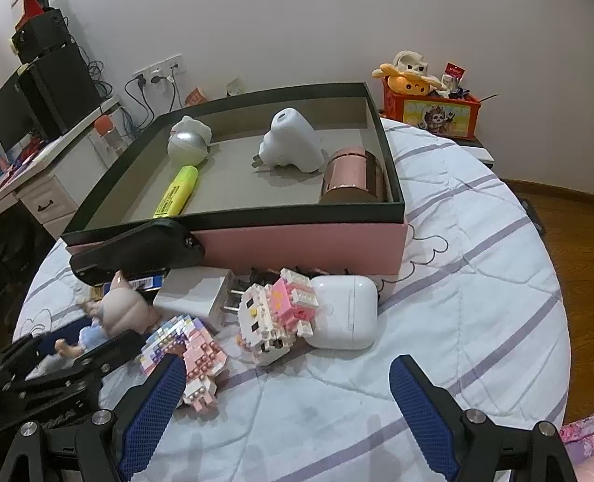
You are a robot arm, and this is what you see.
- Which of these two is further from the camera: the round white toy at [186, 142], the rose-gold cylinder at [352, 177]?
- the round white toy
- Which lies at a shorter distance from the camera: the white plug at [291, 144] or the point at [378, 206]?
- The point at [378, 206], I think.
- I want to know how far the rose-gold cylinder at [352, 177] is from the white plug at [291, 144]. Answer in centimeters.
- They're about 8.3 cm apart.
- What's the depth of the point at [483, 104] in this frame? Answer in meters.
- 0.961 m.
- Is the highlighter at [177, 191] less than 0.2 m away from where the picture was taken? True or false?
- False
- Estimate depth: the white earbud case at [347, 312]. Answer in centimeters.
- I'd estimate 15.0 cm.
